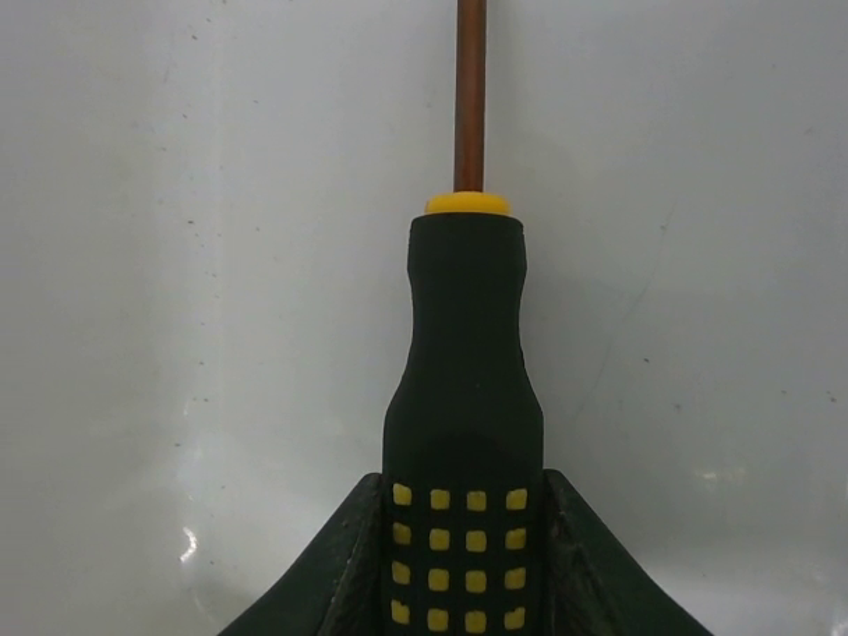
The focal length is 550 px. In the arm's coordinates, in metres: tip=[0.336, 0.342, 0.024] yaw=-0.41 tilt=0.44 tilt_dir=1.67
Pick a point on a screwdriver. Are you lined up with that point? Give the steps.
Screwdriver: at (463, 387)
Where the gripper would land: (463, 501)
Offset right in the image ≈ 0.004 m
Offset up in the image ≈ 0.024 m
Image right, in the arm's axes = (cos(yaw), sin(yaw)) = (cos(-0.41), sin(-0.41)) = (0.917, -0.399)
Image up, in the arm's axes = (-sin(yaw), cos(yaw)) = (0.399, 0.917)
Move = offset right × image right + offset up × image up = 0.004 × (0.917, -0.399) + 0.024 × (0.399, 0.917) = (0.013, 0.020) m
Target = tip + move = (0.336, 0.342) + (0.013, 0.020) = (0.349, 0.362) m
Length of the move = √(0.013² + 0.020²) = 0.024 m
Lined up (within 0.02 m)? 0.024 ≥ 0.02, so no
